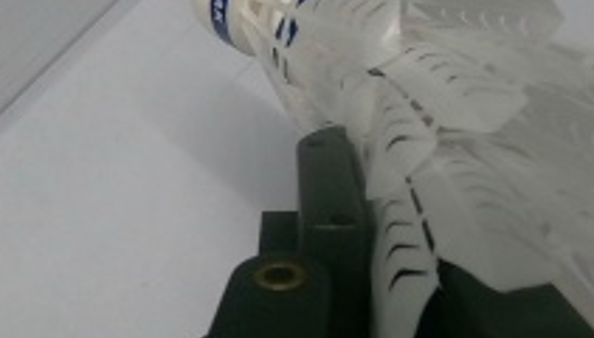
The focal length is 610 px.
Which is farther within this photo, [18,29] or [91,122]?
[18,29]

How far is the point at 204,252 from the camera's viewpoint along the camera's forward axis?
17.2 centimetres

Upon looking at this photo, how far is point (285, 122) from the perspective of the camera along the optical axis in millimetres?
186

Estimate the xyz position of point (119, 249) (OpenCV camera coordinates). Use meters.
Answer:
(-0.052, 0.023, 0.179)

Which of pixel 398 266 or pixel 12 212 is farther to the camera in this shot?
pixel 12 212

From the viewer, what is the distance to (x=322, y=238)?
0.079 meters

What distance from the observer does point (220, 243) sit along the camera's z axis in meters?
0.172

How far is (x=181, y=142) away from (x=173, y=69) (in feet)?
0.100

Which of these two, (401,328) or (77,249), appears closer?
(401,328)

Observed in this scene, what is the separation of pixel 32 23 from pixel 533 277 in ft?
0.719

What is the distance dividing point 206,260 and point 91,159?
0.058m

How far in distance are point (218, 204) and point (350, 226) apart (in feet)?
0.337

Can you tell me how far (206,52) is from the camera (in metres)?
0.208

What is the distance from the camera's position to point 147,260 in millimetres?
175

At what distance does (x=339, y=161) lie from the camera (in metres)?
0.096

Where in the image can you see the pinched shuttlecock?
(443, 69)

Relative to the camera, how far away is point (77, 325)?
0.171 meters

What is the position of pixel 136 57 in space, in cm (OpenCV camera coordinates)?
(-5.6, -3.9, 21.5)
